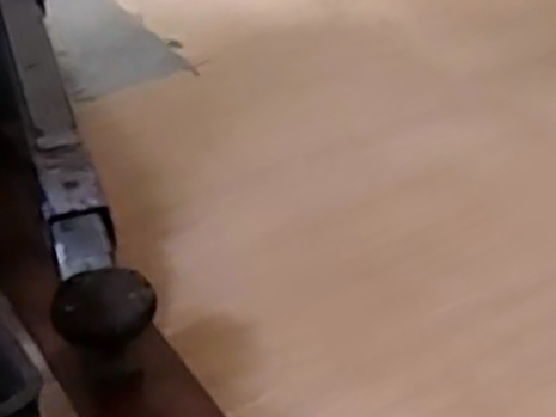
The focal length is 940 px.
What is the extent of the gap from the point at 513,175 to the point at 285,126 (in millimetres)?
435

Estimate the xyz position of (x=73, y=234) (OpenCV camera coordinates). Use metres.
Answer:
(-0.292, 0.038, 1.344)

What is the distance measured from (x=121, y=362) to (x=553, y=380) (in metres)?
0.556

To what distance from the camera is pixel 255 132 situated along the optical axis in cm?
180.2

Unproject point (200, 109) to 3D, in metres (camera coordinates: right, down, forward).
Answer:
(-0.153, -0.196, 1.859)

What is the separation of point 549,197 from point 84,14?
46.46 inches

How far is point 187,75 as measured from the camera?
1928 mm

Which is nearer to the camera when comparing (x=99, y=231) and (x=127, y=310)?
(x=127, y=310)

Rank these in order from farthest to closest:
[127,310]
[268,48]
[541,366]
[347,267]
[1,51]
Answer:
[268,48] > [1,51] > [347,267] > [541,366] > [127,310]

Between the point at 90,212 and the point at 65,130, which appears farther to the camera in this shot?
the point at 65,130

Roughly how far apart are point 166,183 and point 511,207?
0.594 m

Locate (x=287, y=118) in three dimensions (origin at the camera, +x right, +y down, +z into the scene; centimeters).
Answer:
(1.8, -17.4, 183.3)

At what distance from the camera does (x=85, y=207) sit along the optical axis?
1.361 meters

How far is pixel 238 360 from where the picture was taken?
1.217m

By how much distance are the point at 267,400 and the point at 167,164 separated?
24.64 inches

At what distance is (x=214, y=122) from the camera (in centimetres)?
183.5

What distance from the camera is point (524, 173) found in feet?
5.551

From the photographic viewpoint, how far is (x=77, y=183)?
4.588ft

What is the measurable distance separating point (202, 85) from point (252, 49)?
0.200 metres

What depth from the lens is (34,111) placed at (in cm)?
156.5

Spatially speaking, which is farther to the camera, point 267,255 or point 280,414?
point 267,255

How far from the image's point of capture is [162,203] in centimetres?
157.7

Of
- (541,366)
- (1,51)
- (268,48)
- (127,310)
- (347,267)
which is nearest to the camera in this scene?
(127,310)
